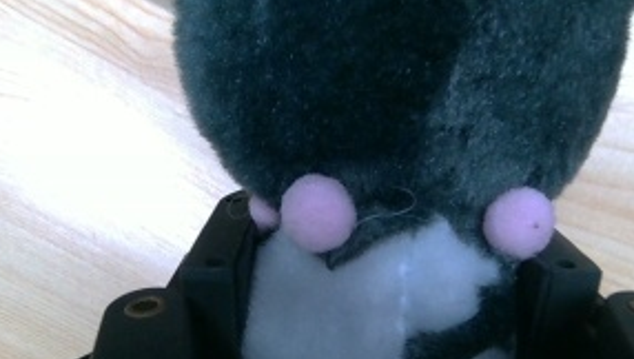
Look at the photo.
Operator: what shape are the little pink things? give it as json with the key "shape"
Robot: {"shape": "round"}
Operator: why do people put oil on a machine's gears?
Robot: oil cuts down friction so the gears turn smoothly and wear out more slowly.
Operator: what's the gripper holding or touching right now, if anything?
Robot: it looks like it has a dark, fuzzy stuffed toy with a white patch between its jaws.
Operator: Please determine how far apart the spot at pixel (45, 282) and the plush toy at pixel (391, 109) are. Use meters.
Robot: Roughly 0.230 meters.
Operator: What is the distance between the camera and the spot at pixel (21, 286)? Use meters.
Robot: 0.237 meters from the camera.
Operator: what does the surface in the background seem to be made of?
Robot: it looks like light-coloured wood or something with a wood grain finish.
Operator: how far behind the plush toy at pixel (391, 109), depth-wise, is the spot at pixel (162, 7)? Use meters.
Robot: Something like 0.151 meters.
